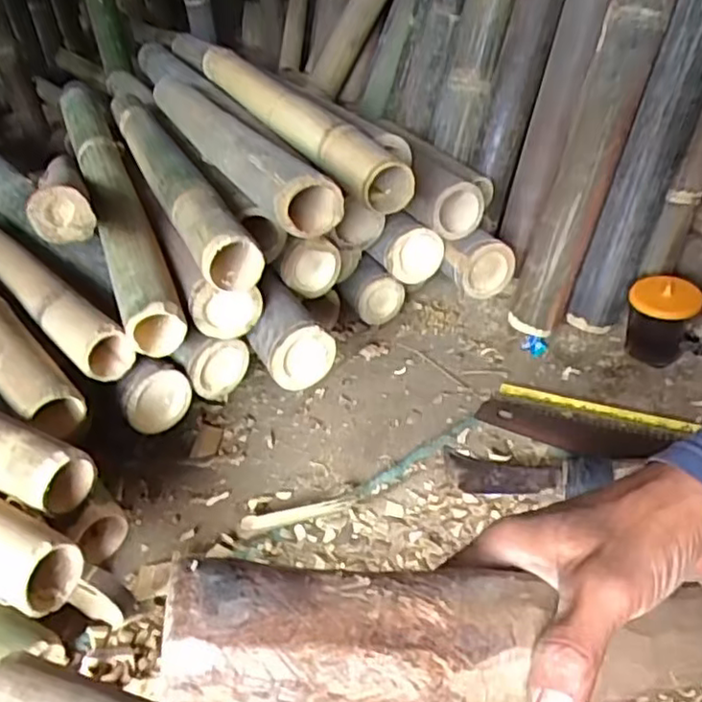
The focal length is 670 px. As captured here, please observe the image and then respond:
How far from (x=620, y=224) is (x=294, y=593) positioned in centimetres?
67.1

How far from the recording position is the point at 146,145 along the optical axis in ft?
2.972

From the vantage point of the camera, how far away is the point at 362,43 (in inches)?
61.53

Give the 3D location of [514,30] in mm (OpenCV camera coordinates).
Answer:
(186, -364, 758)

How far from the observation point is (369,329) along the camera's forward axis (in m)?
0.923

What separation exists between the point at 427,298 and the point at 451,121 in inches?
10.27

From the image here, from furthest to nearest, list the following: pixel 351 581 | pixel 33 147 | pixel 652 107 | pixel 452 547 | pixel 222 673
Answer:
1. pixel 33 147
2. pixel 652 107
3. pixel 452 547
4. pixel 351 581
5. pixel 222 673

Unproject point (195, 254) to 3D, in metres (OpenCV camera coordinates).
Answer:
(-0.152, -0.094, 0.651)

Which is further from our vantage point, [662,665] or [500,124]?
[500,124]

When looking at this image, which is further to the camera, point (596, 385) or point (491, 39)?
point (491, 39)

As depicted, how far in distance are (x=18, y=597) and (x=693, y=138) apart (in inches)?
32.77

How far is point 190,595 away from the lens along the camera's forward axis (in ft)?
0.910

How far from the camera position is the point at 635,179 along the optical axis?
2.577 ft

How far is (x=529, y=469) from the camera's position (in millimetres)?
684

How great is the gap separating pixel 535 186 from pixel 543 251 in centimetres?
14.6

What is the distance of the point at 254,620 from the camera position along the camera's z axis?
0.275 meters

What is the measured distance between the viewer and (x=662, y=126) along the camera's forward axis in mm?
768

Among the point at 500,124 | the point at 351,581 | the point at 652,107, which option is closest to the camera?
the point at 351,581

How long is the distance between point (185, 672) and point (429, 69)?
1004 millimetres

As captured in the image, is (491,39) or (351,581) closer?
(351,581)

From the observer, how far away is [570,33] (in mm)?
798

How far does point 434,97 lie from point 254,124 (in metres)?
0.334

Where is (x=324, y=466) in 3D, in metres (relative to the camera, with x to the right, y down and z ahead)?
(-0.029, 0.128, 0.737)
